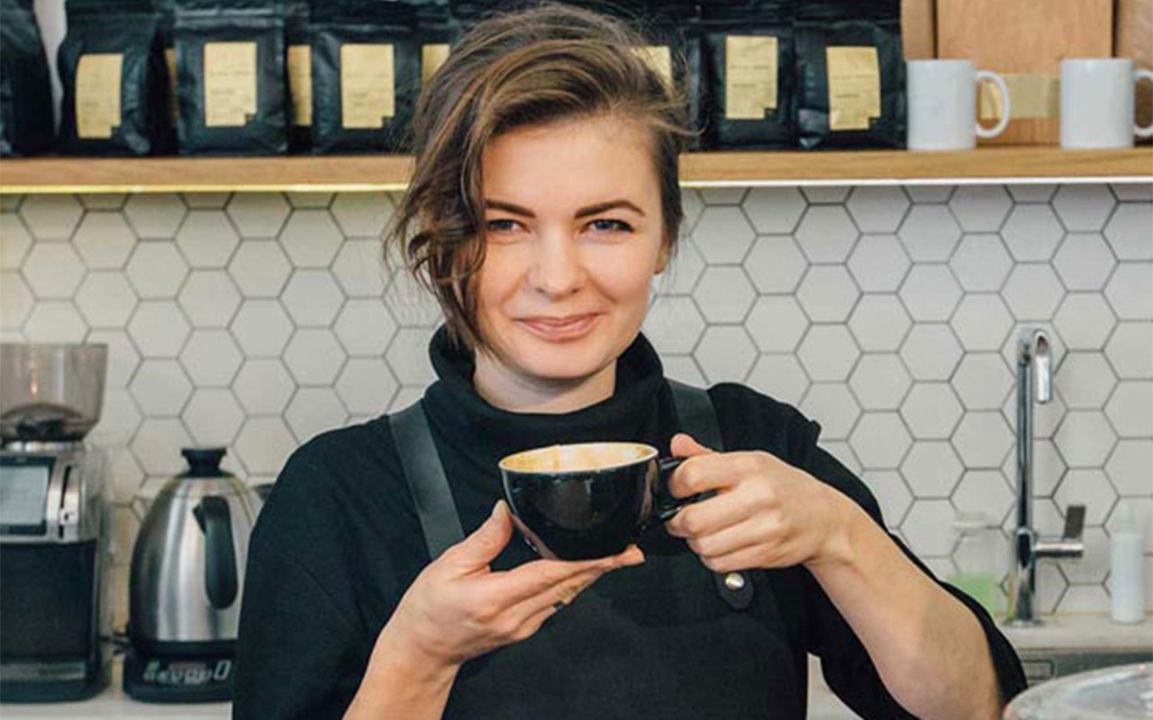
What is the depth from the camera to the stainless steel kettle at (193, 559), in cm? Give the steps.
Edge pixels: (210, 446), (167, 703)
Physical size parallel to the image plane ≈ 34.5 cm
Size in pixels = sqrt((210 - 167)^2 + (703 - 446)^2) = 261 px
Focal length ≈ 1960 px
Depth = focal length * physical size / size in pixels = 1960 * 34.5 / 261 = 259.1 cm
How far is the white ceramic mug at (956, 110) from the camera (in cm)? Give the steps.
Edge pixels: (906, 105), (1012, 105)
Physical size parallel to the image plane ≈ 13.9 cm
Size in pixels = 1012 - 906 = 106 px
Depth = focal length * physical size / size in pixels = 1960 * 13.9 / 106 = 257.0 cm
